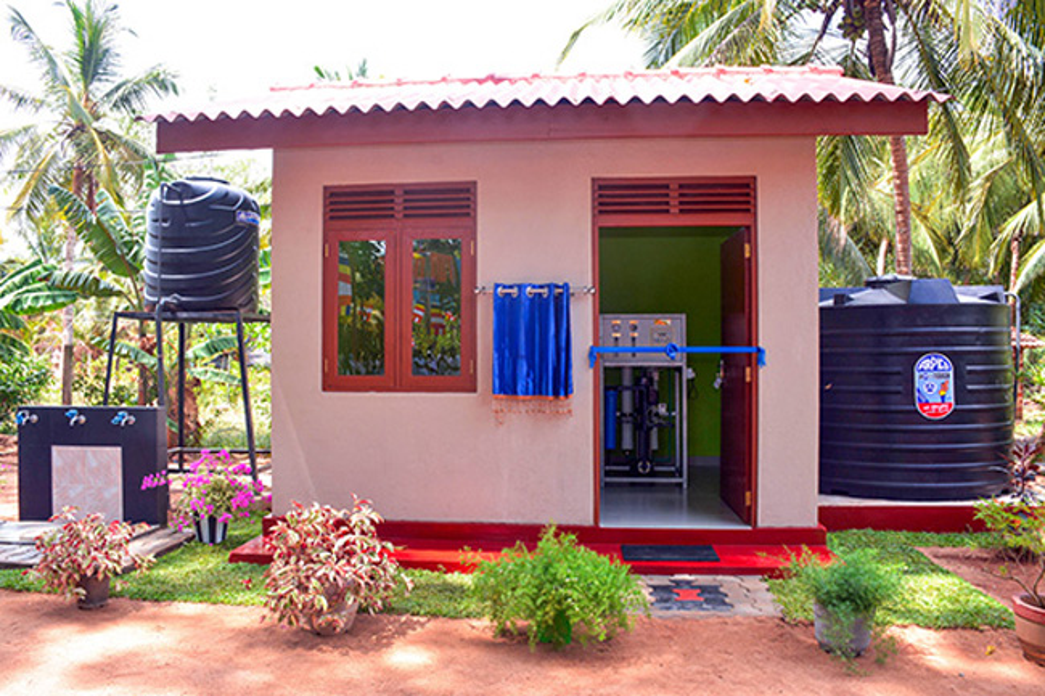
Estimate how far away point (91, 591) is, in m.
4.734
